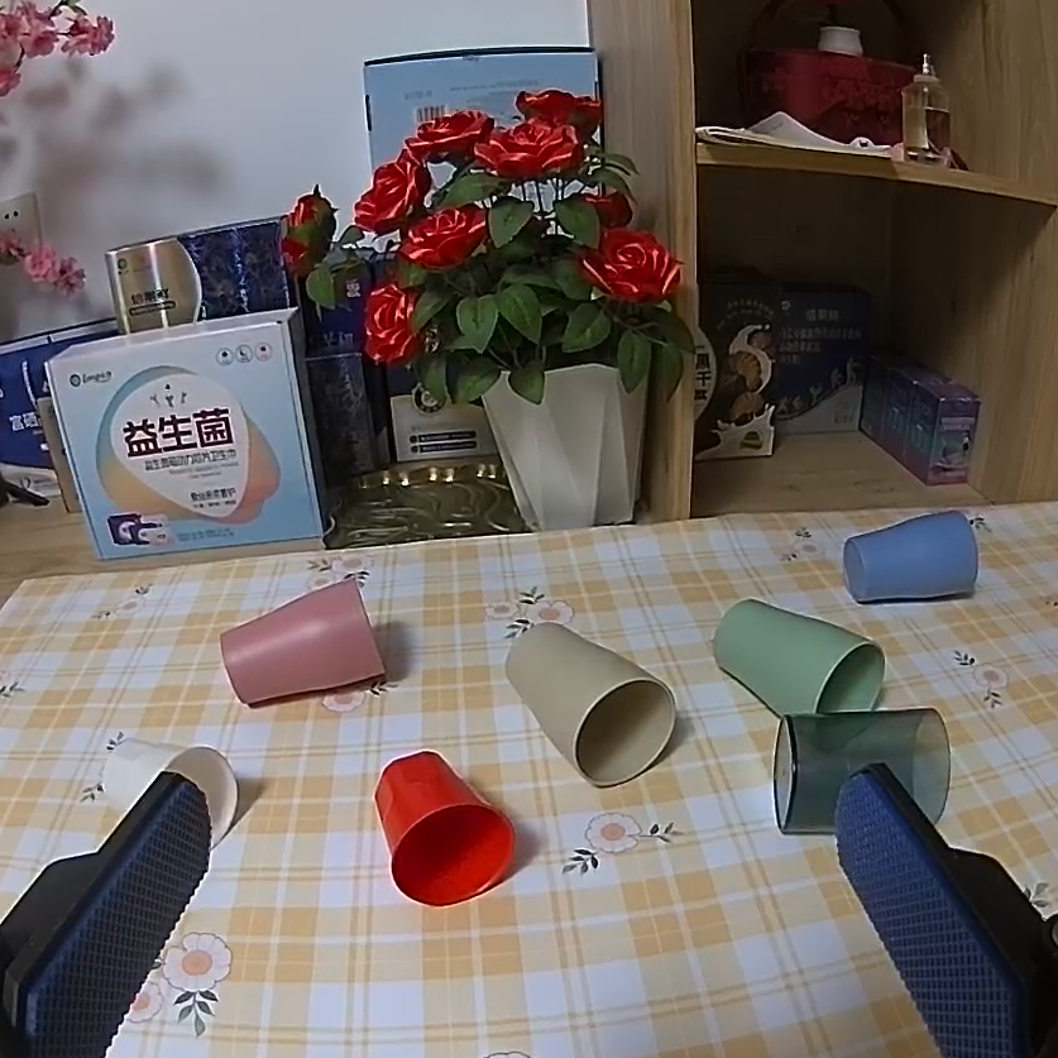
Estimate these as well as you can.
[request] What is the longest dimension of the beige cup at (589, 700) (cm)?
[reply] Estimated 11.5cm.
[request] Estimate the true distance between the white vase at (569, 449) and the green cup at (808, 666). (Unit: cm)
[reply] 33.7cm or so.
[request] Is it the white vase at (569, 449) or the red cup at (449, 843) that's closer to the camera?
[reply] The red cup is closest.
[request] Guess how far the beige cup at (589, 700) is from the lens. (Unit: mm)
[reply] That's 421mm.
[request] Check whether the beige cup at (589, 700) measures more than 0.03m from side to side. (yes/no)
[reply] yes
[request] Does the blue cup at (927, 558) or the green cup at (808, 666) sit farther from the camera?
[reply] The more distant is the blue cup.
